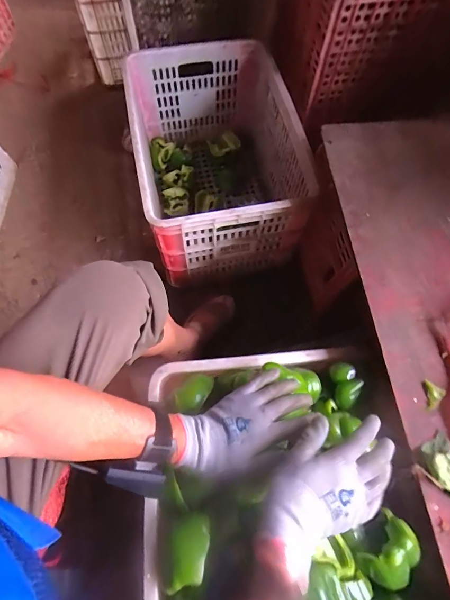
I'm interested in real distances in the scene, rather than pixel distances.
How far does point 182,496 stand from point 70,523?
16.02 inches

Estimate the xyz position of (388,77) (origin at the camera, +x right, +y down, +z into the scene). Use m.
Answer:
(0.361, -0.490, 0.748)

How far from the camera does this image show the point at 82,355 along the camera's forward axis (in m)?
0.39

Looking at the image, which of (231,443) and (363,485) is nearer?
(363,485)

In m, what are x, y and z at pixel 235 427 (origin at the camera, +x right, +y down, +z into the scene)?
(0.013, 0.154, 0.411)

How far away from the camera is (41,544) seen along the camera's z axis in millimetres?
299

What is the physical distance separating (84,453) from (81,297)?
0.16m

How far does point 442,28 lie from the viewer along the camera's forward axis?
67.0 cm

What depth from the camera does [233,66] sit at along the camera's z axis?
86.1cm

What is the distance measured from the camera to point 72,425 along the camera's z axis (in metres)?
0.32

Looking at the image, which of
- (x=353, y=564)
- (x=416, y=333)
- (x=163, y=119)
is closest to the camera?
(x=353, y=564)

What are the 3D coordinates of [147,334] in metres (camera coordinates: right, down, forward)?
(-0.106, 0.048, 0.466)

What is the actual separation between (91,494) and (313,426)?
584 millimetres

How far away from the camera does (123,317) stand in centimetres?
40.9

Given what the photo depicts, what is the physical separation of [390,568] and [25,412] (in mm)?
425

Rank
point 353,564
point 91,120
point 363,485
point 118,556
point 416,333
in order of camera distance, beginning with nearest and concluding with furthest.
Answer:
point 363,485 < point 353,564 < point 416,333 < point 118,556 < point 91,120

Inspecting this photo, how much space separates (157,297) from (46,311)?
0.495 feet

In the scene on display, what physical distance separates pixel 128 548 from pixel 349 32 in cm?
114.5

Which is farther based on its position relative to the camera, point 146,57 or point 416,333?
point 146,57

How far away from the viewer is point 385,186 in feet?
1.94

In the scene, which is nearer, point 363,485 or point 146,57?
point 363,485

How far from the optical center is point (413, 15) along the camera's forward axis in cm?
64.8

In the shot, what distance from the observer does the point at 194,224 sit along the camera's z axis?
64.7cm
